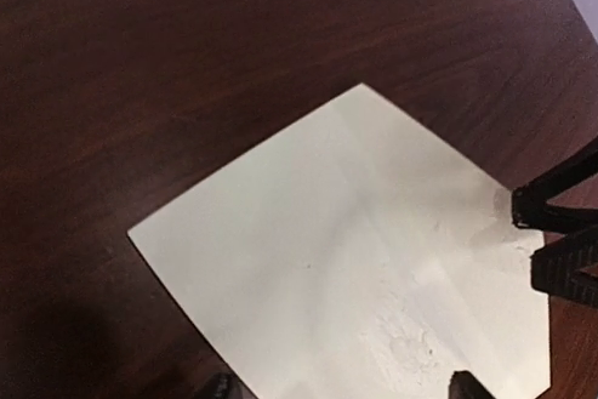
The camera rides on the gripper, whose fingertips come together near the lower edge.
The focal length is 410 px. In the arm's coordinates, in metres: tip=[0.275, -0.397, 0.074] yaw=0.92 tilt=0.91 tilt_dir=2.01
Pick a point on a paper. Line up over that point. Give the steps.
Paper: pixel (349, 262)
Going straight down, the gripper lands at: (264, 368)
Error right in the image ~ 0.036 m
Error up in the image ~ 0.045 m
Image right, in the arm's axes = (cos(yaw), sin(yaw)) = (cos(0.92), sin(0.92)) = (0.606, 0.796)
Image up, in the arm's axes = (-sin(yaw), cos(yaw)) = (-0.796, 0.606)
Move = error right * image right + error up * image up = 0.036 * (0.606, 0.796) + 0.045 * (-0.796, 0.606) = (-0.014, 0.056) m
Goal = tip + move = (0.275, -0.397) + (-0.014, 0.056) = (0.261, -0.341) m
Distance to move = sqrt((-0.014)**2 + 0.056**2) = 0.058 m
Lined up before moving (within 0.02 m)? 0.058 >= 0.02, so no
